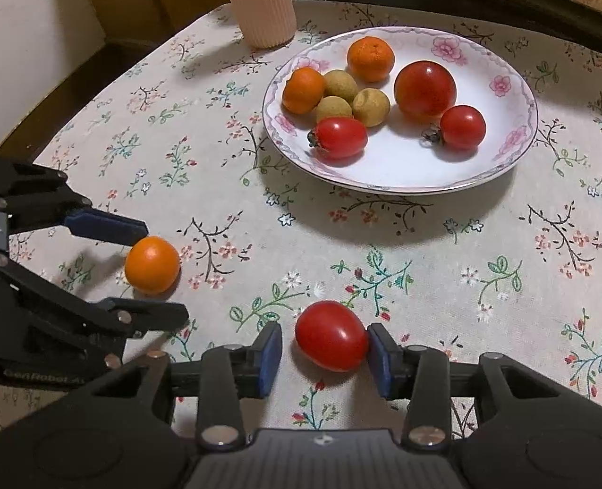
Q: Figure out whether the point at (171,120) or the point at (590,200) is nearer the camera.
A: point at (590,200)
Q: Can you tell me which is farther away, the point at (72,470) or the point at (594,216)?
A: point at (594,216)
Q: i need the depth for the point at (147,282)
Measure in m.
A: 0.184
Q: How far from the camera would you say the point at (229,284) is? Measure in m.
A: 0.199
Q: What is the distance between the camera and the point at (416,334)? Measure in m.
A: 0.162
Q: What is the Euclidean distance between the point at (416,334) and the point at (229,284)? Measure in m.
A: 0.106
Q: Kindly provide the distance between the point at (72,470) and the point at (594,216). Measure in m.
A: 0.260
